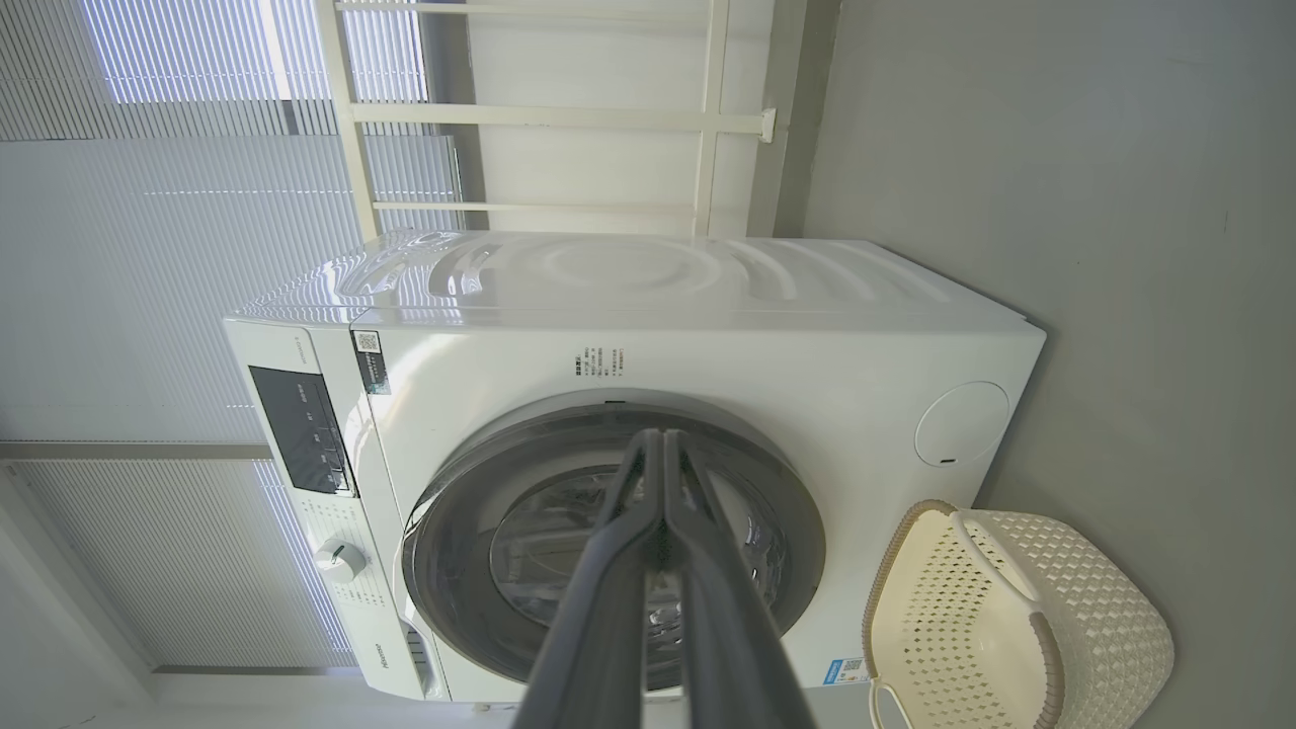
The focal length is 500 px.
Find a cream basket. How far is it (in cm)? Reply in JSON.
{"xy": [1099, 609], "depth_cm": 34.4}
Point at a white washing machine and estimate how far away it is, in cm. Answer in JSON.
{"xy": [770, 334], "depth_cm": 43.7}
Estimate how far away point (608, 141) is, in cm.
115.3
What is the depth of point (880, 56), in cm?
85.0
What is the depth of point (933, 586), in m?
0.575
